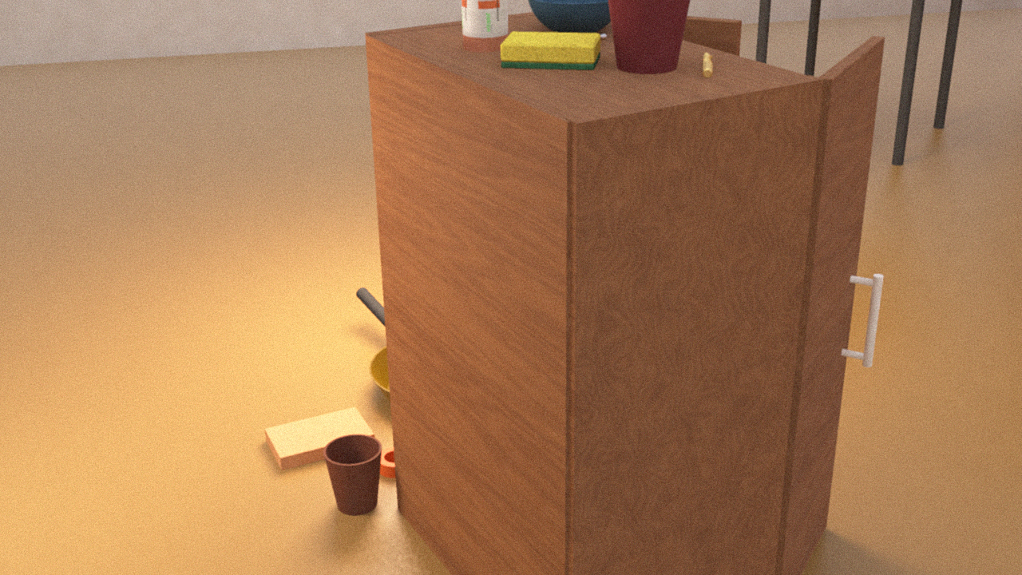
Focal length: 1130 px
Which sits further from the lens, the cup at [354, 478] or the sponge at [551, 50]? The cup, by depth.
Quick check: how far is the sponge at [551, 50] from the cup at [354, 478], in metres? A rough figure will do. Best guess: 0.7 meters.
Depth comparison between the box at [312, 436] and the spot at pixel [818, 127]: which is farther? The farther one is the box at [312, 436].
